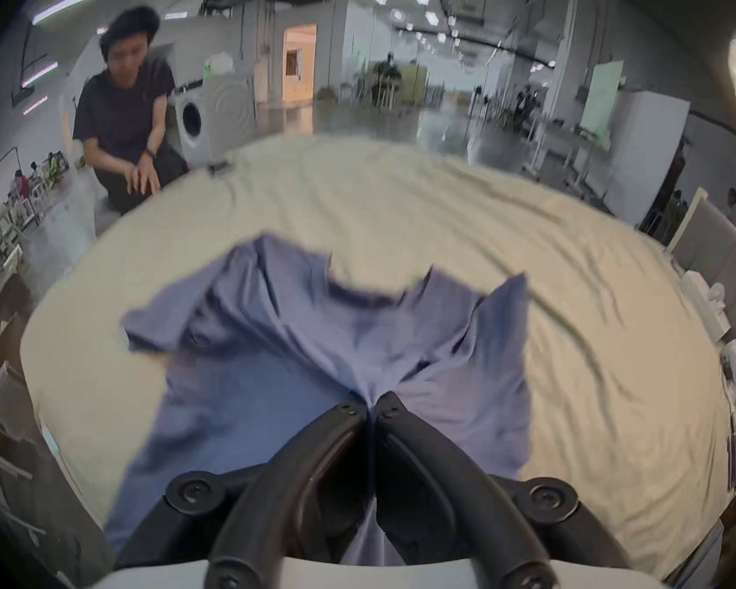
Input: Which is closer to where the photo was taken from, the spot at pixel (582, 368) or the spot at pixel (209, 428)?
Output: The spot at pixel (209, 428)
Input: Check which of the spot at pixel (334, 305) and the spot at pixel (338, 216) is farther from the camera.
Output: The spot at pixel (338, 216)
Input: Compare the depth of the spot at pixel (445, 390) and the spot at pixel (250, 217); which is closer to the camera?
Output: The spot at pixel (445, 390)
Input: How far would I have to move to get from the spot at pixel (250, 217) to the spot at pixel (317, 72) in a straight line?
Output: 721.5cm
